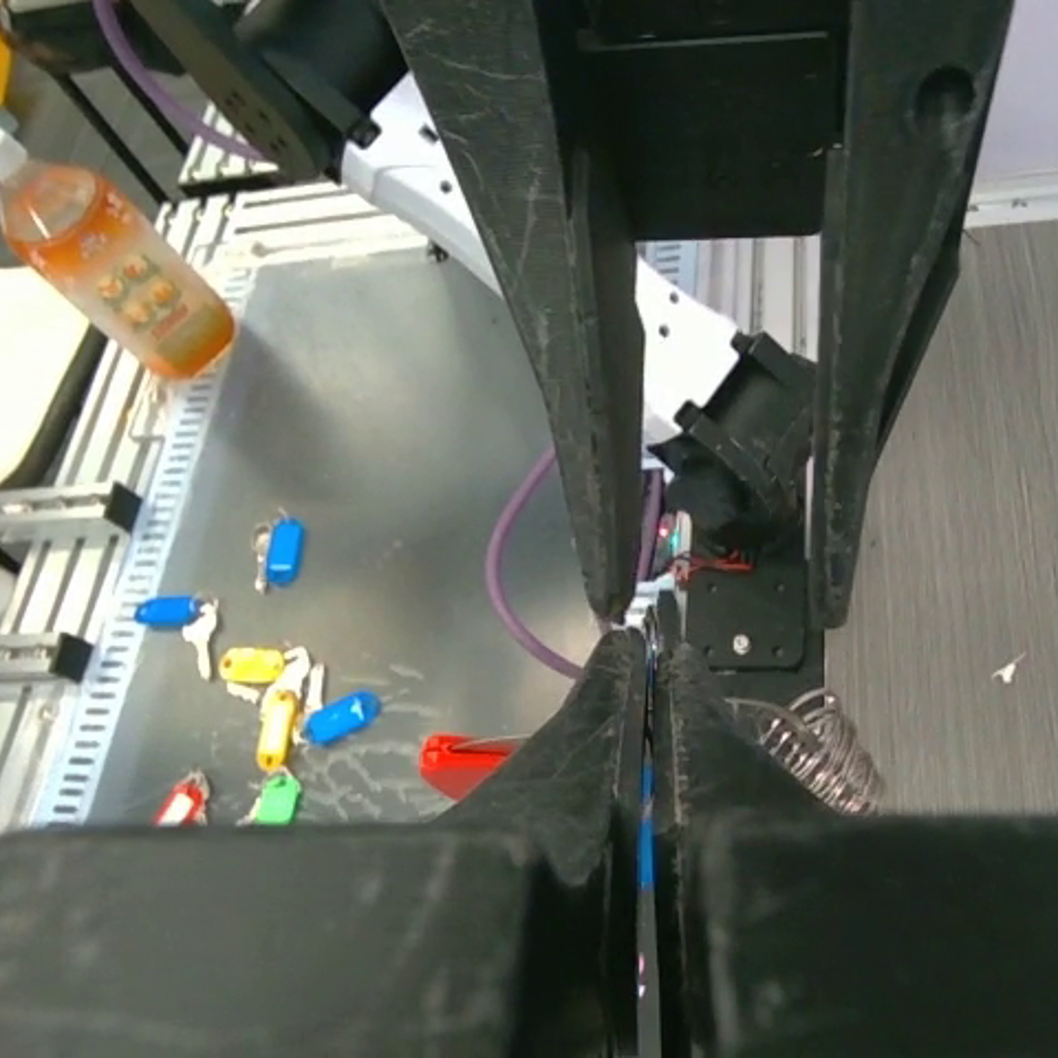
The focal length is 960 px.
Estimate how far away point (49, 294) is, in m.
1.396
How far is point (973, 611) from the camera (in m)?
0.542
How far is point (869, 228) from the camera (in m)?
0.128
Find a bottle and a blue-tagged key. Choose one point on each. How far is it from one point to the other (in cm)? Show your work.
Bottle: at (82, 236), depth ≈ 62.5 cm
Blue-tagged key: at (349, 715), depth ≈ 58.6 cm
Difference across the image ≈ 36.3 cm
Depth difference = 62.5 − 58.6 = 3.9 cm
Distance = √(difference across the image² + depth difference²) = √(36.3² + 3.9²) = 36.5 cm
